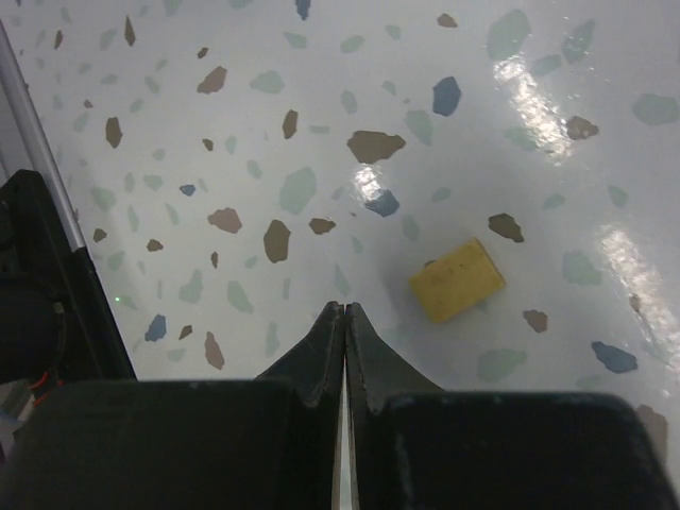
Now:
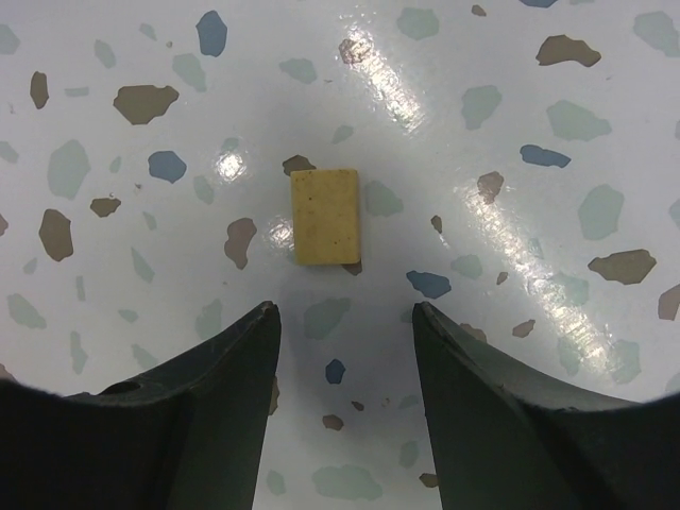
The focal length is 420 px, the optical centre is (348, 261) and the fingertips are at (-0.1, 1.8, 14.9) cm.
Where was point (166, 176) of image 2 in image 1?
[379, 211]
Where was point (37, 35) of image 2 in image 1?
[299, 81]
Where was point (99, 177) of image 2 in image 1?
[321, 201]
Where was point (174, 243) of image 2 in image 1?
[374, 268]
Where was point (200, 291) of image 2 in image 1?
[387, 314]
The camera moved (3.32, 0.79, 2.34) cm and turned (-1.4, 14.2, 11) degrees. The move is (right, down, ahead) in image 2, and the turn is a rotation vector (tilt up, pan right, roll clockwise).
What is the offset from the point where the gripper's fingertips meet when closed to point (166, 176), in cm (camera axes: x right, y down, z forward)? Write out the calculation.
In image 1: (379, 211)
Lens distortion: small
With the camera's turn undone = (379, 211) rotated by (1.4, -14.2, -11) degrees = (263, 205)
Shift in x = 263 - 166 = 97 px
Pixels from centre = 263 - 348 = -85 px
Depth = (focal length * move right - pixels from centre * move ahead) / shift = (420 * 3.32 - (-85) * 2.34) / 97 = (1394.4 - (-198.9)) / 97 = 1593.3 / 97 = 16.4 cm
Right of the camera = (x - centre x) * depth / focal length = (166 - 348) * 16.4 / 420 = -7.1 cm
Down from the camera = (y - centre y) * depth / focal length = (176 - 261) * 16.4 / 420 = -3.3 cm
From the fingertips = (right, down, depth) - fingertips = (-7.1, -3.3, 16.4) - (-0.1, 1.8, 14.9) = (-7.0, -5.1, 1.5) cm
Between the fingers? no
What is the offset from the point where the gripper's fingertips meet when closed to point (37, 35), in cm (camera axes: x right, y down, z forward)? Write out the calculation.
In image 1: (299, 81)
Lens distortion: small
With the camera's turn undone = (299, 81) rotated by (1.4, -14.2, -11) degrees = (149, 79)
Shift in x = 149 - 37 = 112 px
Pixels from centre = 149 - 348 = -199 px
Depth = (focal length * move right - pixels from centre * move ahead) / shift = (420 * 3.32 - (-199) * 2.34) / 112 = (1394.4 - (-465.66)) / 112 = 1860.06 / 112 = 16.6 cm
Right of the camera ≈ -12.5 cm
Down from the camera ≈ -9.1 cm
From the fingertips = (right, down, depth) - fingertips = (-12.5, -9.1, 16.6) - (-0.1, 1.8, 14.9) = (-12.4, -10.9, 1.7) cm
Between the fingers? no
